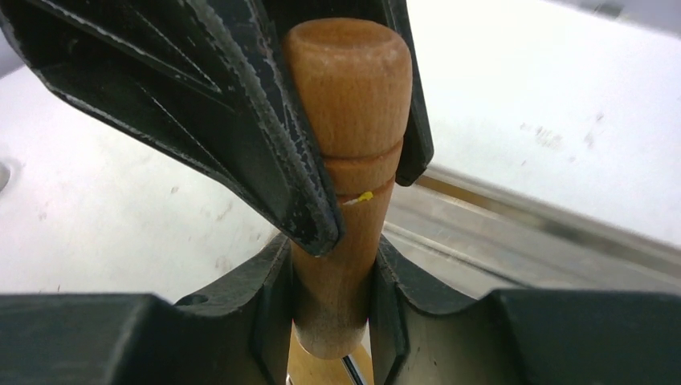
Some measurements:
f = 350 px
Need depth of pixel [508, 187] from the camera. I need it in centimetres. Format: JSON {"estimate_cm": 28.2}
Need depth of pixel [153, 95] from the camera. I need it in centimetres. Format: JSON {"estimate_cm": 8.2}
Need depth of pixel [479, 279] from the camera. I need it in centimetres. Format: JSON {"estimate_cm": 24.4}
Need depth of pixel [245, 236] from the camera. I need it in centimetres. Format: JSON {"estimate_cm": 28.6}
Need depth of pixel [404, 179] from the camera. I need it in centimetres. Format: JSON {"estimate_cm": 9.9}
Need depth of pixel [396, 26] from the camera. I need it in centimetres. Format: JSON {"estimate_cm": 8.2}
